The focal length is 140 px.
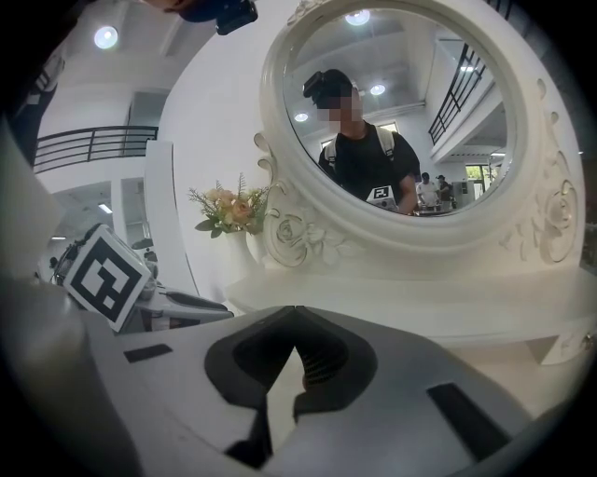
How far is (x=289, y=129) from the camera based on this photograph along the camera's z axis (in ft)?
0.778

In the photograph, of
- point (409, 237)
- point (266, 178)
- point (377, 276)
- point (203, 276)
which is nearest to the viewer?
point (409, 237)

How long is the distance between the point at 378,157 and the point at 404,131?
6.1 centimetres

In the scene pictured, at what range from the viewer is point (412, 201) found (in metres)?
0.168

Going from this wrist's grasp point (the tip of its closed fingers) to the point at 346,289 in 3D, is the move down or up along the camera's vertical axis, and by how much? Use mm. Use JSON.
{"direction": "down", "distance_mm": 32}

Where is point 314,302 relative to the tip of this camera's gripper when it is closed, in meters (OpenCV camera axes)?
(0.032, 0.042, 0.084)

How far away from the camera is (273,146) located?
0.830ft

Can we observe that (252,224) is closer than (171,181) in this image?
Yes

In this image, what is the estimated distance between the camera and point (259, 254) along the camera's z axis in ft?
1.301

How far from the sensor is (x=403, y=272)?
7.22 inches

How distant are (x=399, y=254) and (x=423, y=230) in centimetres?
4.9

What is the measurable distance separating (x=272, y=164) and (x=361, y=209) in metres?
0.198

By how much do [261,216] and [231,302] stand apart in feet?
0.647

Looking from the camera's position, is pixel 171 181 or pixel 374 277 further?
pixel 171 181

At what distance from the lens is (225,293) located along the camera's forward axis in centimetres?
24.9

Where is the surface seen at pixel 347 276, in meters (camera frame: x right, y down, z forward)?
(0.090, 0.072, 0.240)

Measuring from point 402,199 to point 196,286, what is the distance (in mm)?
1528

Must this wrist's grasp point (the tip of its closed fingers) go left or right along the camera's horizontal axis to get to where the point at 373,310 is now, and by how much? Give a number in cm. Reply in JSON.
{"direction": "right", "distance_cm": 10.0}

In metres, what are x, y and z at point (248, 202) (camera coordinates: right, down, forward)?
(-0.114, -0.079, 0.311)

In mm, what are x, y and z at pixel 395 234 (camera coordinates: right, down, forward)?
(134, -3, 171)

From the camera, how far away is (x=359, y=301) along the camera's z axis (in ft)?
0.569

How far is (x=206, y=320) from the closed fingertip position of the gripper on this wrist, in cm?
11.6

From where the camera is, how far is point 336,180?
0.219 meters

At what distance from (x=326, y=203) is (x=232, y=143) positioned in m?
0.331

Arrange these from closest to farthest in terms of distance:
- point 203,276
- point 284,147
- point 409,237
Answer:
point 409,237
point 284,147
point 203,276

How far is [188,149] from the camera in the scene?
586mm

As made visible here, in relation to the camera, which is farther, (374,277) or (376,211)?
(374,277)
